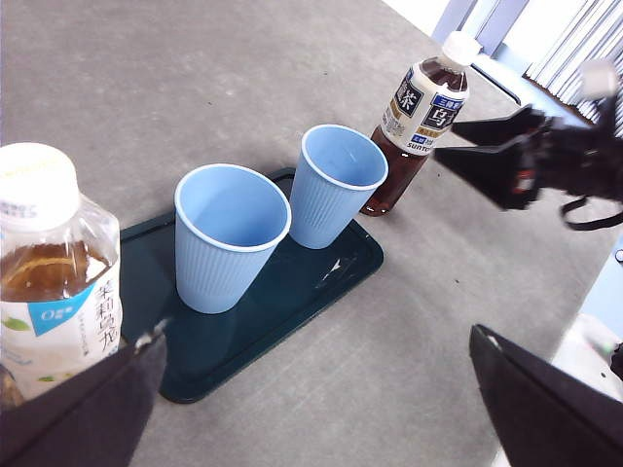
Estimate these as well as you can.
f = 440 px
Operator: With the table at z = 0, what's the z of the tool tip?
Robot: 24.2 centimeters.
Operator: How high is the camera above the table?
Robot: 34.8 centimeters.
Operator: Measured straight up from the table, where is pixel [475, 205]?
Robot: 0.0 centimeters.
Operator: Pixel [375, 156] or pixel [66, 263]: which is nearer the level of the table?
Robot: Pixel [375, 156].
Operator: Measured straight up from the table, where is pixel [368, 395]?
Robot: 0.0 centimeters.
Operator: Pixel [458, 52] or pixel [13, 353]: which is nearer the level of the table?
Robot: Pixel [13, 353].
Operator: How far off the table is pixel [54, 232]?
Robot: 19.0 centimeters.
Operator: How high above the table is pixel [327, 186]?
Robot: 10.1 centimeters.
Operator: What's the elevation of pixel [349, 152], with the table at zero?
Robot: 9.2 centimeters.
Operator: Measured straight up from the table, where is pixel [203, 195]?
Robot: 8.9 centimeters.
